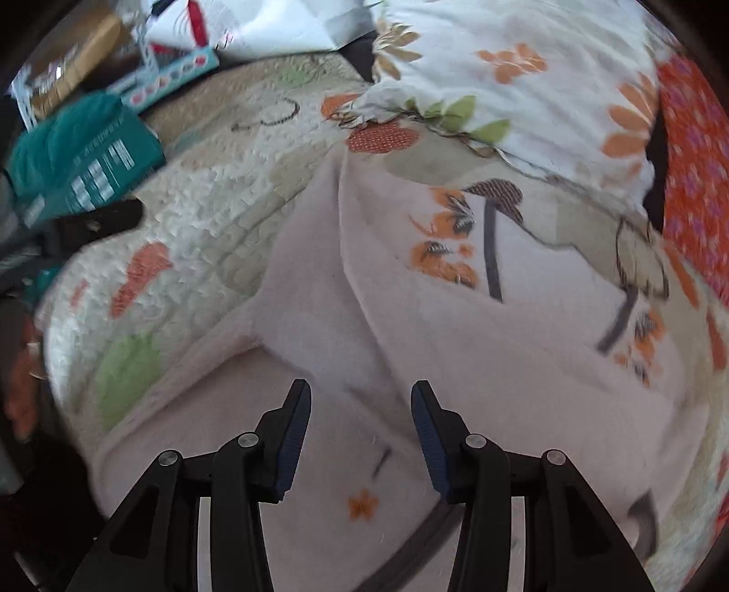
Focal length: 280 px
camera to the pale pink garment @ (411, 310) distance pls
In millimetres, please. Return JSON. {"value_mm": 176}
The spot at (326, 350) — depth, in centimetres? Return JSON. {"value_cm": 17.1}
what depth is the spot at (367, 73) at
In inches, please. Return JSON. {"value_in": 15.6}
